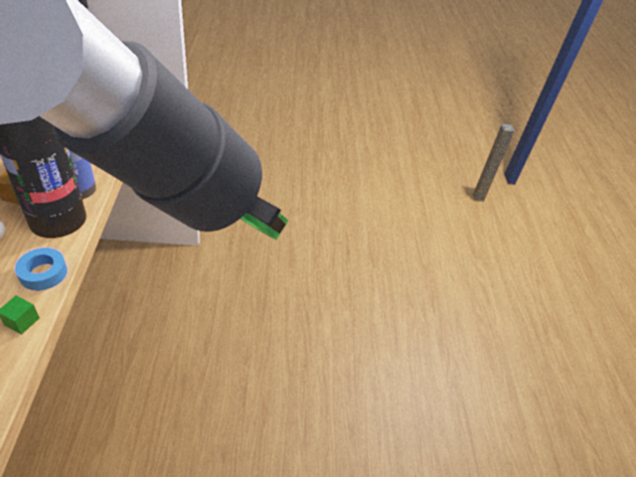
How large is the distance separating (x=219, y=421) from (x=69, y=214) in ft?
2.405

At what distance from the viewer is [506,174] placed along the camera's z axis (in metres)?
2.055

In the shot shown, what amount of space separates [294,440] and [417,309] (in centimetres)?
54.3

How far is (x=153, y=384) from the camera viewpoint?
1310 millimetres

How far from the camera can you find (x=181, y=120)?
0.297 meters

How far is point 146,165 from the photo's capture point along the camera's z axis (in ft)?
0.973

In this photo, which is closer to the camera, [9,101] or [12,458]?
[9,101]

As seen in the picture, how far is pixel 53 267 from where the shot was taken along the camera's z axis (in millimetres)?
660

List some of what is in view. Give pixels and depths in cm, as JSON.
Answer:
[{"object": "cube", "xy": [19, 314], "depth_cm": 59.8}]

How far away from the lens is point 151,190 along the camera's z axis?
32.2 centimetres

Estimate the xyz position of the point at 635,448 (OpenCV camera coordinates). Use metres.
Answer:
(0.796, 0.527, 1.323)

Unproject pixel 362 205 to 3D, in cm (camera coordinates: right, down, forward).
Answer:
(15.6, -11.8, 186.6)

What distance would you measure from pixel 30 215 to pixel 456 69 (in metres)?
2.412

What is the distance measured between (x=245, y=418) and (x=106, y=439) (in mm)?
316

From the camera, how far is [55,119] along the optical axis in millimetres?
262

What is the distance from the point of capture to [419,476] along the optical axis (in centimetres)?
121.8

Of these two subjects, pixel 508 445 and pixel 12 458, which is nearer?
pixel 12 458

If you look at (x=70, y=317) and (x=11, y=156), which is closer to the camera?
(x=11, y=156)
